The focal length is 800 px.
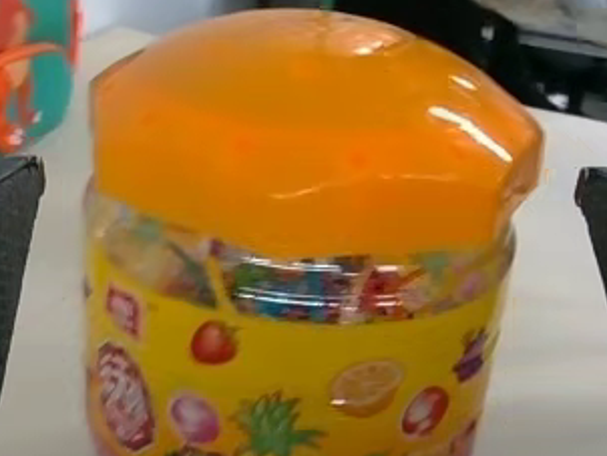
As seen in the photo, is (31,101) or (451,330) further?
(31,101)

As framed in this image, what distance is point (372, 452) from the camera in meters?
0.21

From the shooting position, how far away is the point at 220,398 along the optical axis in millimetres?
193

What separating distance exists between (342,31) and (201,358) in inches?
3.79

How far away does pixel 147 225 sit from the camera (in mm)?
184

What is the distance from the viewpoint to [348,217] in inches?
6.81

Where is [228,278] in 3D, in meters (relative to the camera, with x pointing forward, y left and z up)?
(0.178, 0.017, -0.011)

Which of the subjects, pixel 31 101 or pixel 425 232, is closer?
pixel 425 232

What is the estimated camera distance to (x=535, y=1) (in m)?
0.35

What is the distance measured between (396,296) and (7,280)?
114 millimetres

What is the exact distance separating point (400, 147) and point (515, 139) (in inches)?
1.53

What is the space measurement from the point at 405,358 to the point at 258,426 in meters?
0.04

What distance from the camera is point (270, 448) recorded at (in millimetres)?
200

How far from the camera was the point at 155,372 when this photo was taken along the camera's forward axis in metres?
0.20

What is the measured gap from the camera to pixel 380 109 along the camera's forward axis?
0.603ft

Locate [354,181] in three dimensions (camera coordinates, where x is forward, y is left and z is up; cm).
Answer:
(17.1, -1.0, 1.0)

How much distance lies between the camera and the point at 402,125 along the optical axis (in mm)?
181

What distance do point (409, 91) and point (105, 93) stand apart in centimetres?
7.8

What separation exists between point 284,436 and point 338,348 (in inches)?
1.10

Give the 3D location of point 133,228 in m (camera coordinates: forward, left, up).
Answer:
(0.187, 0.041, 0.000)
